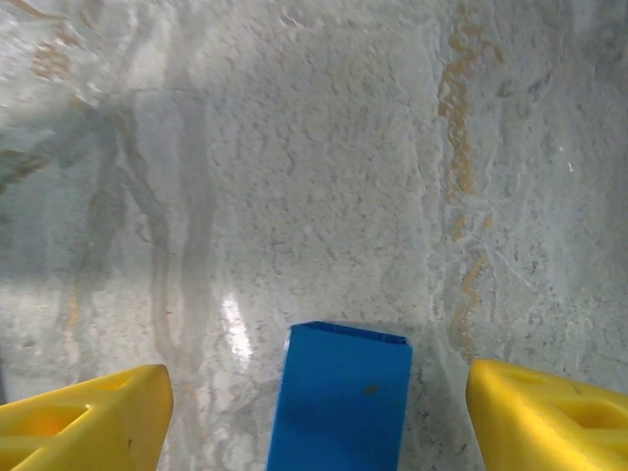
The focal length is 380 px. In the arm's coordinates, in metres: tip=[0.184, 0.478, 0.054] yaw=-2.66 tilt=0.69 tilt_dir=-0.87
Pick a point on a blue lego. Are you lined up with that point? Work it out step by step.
Blue lego: at (340, 397)
Spot straight below the gripper: (321, 379)
Error right in the image ≈ 0.004 m
Error up in the image ≈ -0.005 m
Image right, in the arm's axes = (cos(yaw), sin(yaw)) = (cos(-2.66), sin(-2.66)) = (-0.886, -0.463)
Image up, in the arm's axes = (-sin(yaw), cos(yaw)) = (0.463, -0.886)
Move = error right × image right + error up × image up = 0.004 × (-0.886, -0.463) + (-0.005) × (0.463, -0.886) = (-0.006, 0.003) m
Target = tip + move = (0.184, 0.478) + (-0.006, 0.003) = (0.178, 0.481) m
Distance to move = √((-0.006)² + 0.003²) = 0.007 m
Lined up (within 0.02 m)? 0.007 < 0.02, so yes
